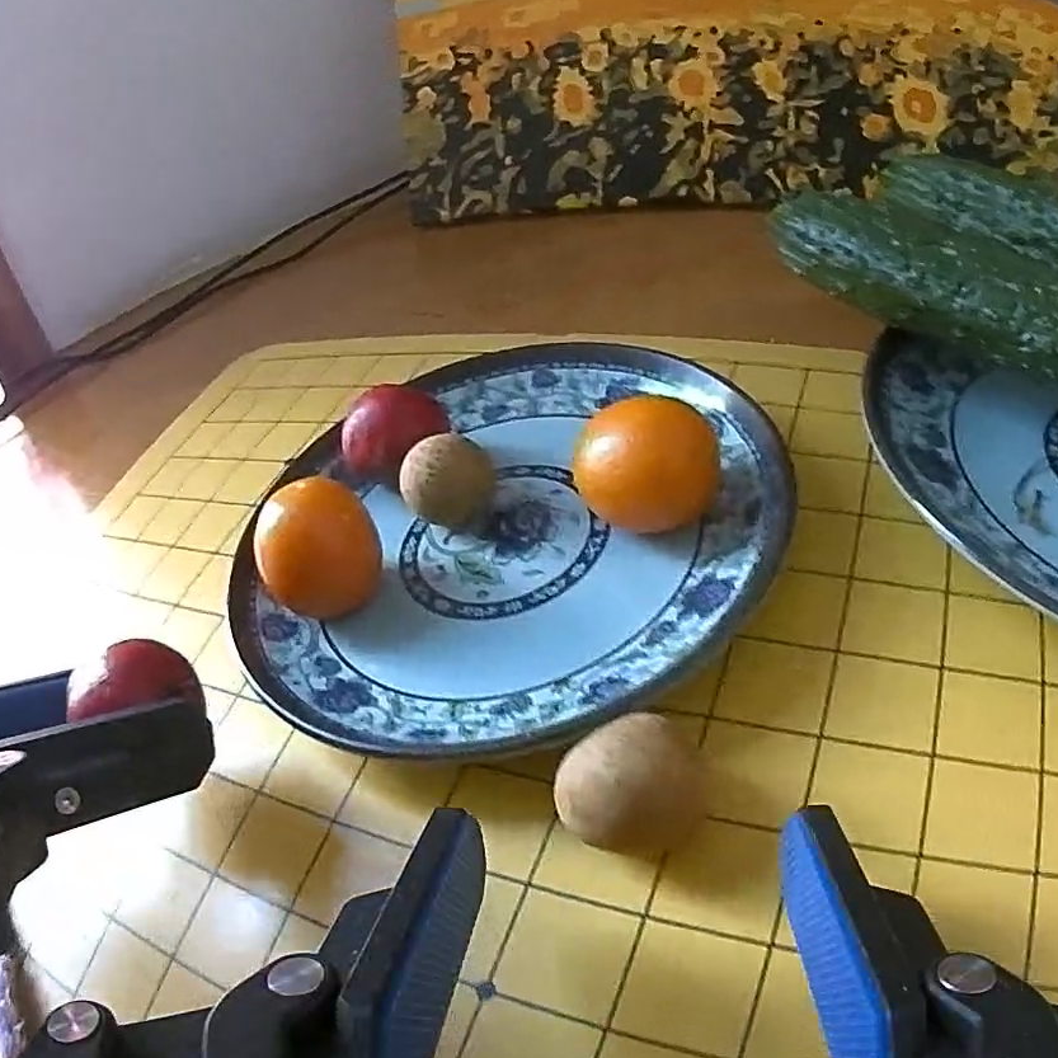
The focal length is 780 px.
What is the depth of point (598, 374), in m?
0.23
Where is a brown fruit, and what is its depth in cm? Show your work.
Position in the image: (631, 783)
Opposite edges: (554, 783), (704, 783)
Size in the image = 704 − 554 = 150 px
Real size ≈ 2.6 cm
Depth = focal length × real size / size in the image = 780 × 2.6 / 150 = 13.5 cm
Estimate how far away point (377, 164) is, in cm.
43.8
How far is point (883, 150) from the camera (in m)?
0.31
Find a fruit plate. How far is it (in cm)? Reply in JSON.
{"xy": [518, 634], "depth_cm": 18.0}
